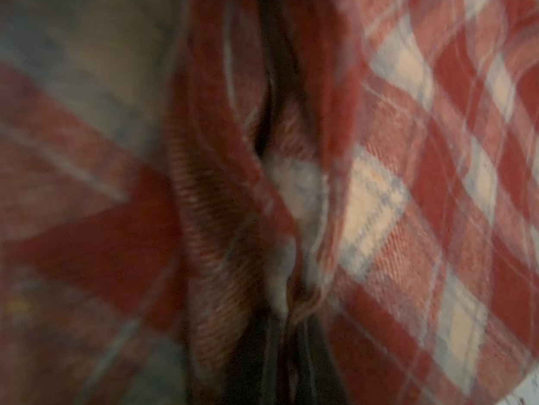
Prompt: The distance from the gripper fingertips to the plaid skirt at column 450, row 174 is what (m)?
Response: Approximately 0.122 metres

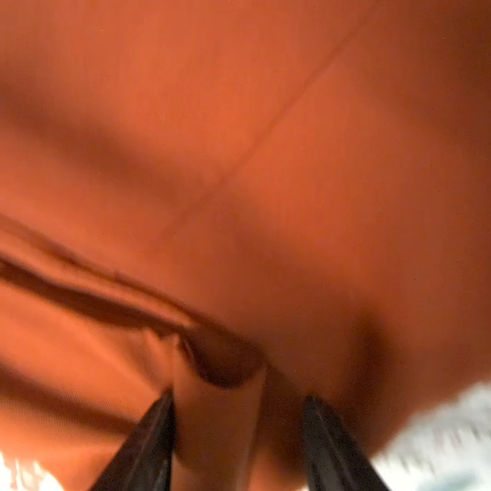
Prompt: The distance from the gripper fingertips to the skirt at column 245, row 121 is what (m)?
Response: Approximately 0.082 metres

